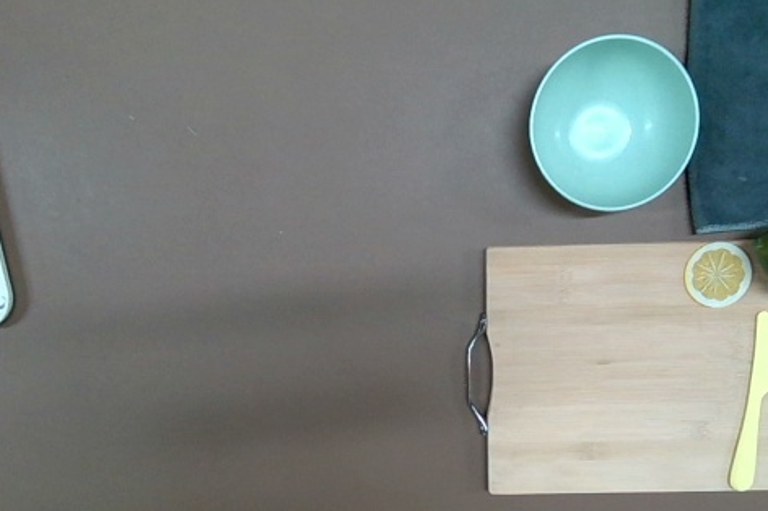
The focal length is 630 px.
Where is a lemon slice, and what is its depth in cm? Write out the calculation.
Pixel: (718, 270)
Edge pixels: (685, 275), (750, 275)
Size in the image = 750 − 685 = 65 px
Physical size ≈ 5.7 cm
Depth = focal length × physical size / size in the image = 630 × 5.7 / 65 = 55.2 cm
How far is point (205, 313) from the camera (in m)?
0.586
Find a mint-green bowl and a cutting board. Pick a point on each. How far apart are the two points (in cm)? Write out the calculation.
Mint-green bowl: at (614, 122), depth ≈ 53.4 cm
Cutting board: at (620, 379), depth ≈ 58.1 cm
Gap across the image ≈ 22.3 cm
Depth gap = 58.1 − 53.4 = 4.7 cm
Total distance = √(gap across the image² + depth gap²) = √(22.3² + 4.7²) = 22.8 cm
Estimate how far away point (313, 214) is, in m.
0.564
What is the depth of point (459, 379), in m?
0.593
